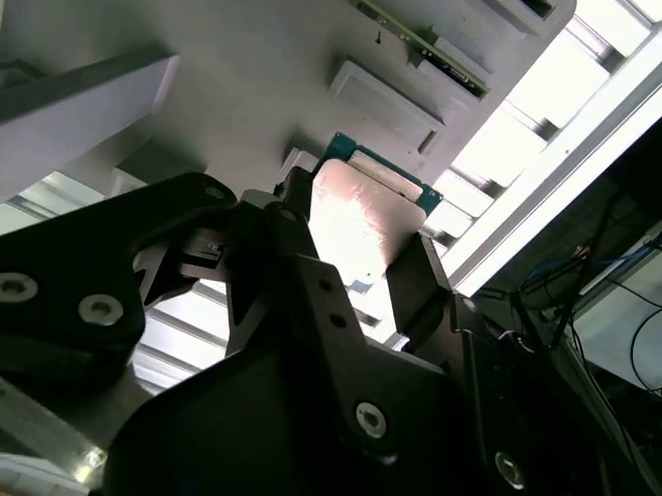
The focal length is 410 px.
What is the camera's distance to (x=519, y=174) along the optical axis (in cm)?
22.3

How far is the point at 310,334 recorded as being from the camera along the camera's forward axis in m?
0.077

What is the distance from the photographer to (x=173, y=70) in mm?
194

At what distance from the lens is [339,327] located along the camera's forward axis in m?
0.084

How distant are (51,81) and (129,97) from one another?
0.142ft

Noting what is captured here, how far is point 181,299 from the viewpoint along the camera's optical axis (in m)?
0.282

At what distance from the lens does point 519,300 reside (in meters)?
1.149

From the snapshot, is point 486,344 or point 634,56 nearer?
point 486,344

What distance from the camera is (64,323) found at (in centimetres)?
6.2

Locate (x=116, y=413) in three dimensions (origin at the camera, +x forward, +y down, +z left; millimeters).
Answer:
(63, 26, 33)

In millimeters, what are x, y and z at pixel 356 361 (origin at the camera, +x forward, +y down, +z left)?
(74, 21, -5)

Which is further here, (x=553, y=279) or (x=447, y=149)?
(x=553, y=279)

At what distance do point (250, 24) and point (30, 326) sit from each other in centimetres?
16.7

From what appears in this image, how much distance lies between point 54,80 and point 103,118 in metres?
0.027

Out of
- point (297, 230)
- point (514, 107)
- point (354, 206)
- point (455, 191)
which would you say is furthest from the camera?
point (455, 191)

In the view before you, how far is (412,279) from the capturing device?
0.145 meters

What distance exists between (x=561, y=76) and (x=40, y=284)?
22.2cm

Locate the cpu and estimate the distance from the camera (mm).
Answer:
(362, 217), 148 mm
